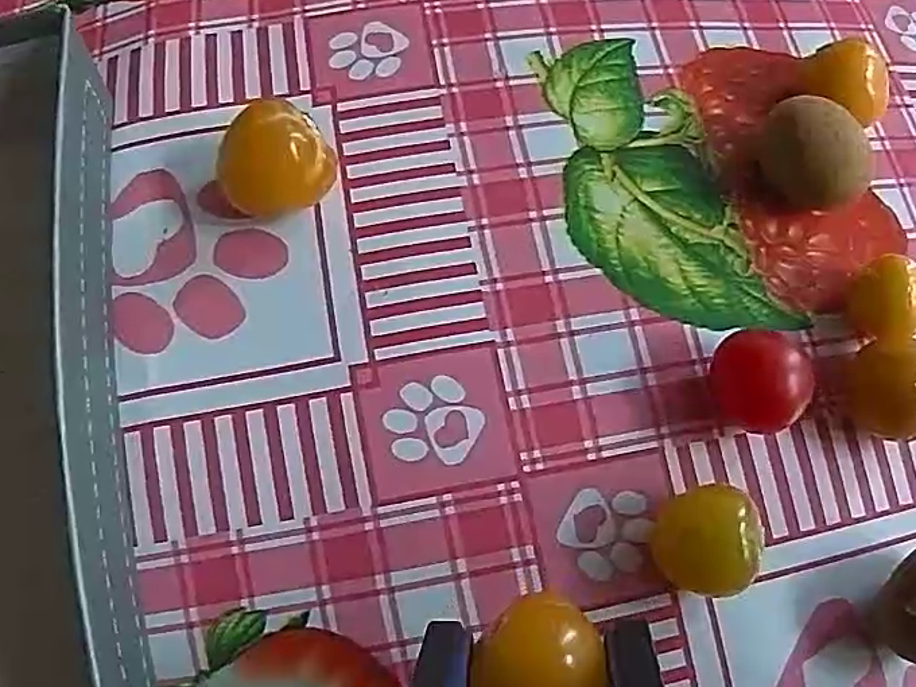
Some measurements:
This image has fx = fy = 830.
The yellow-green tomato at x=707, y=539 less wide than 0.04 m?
Yep
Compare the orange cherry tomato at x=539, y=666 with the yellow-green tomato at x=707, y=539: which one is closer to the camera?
The orange cherry tomato
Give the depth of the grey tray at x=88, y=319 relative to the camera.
About 5.6 in
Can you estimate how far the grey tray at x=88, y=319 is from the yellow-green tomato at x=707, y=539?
About 4.9 in
